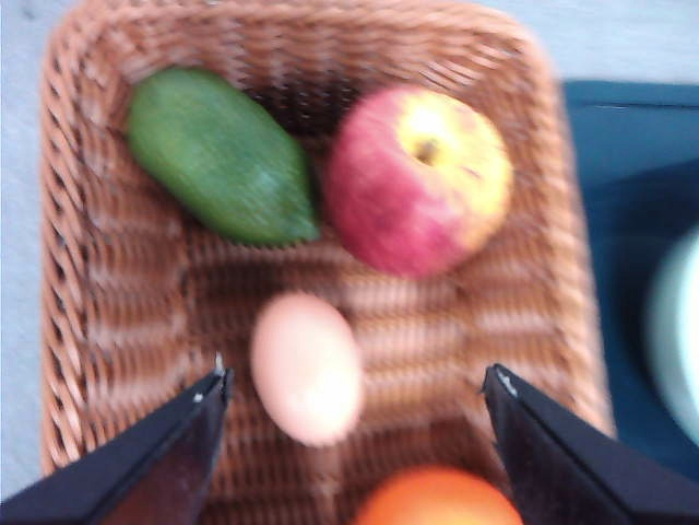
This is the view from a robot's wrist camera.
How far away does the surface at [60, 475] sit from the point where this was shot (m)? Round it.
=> Estimated at 0.08 meters.
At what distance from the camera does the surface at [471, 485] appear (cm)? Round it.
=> That's 19 centimeters.
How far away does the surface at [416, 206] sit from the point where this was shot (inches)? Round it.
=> 7 inches from the camera.
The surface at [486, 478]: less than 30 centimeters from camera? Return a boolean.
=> True
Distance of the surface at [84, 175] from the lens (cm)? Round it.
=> Depth: 18 centimeters.
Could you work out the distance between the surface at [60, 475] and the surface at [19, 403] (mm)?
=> roughly 174 millimeters
